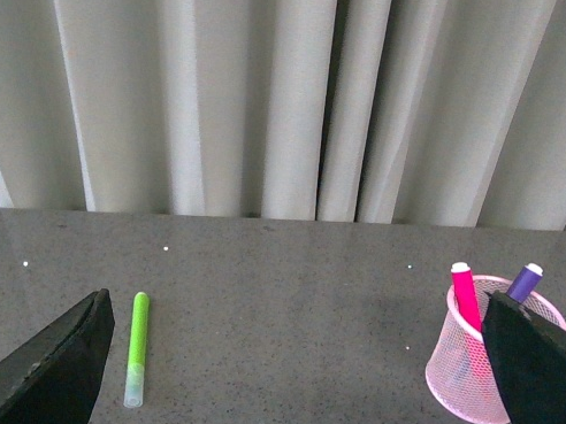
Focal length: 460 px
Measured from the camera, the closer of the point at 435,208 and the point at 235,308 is the point at 235,308.
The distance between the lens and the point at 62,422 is eight centimetres.
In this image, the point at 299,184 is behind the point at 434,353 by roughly twenty-one centimetres.
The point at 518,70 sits fifty-six centimetres from the camera.
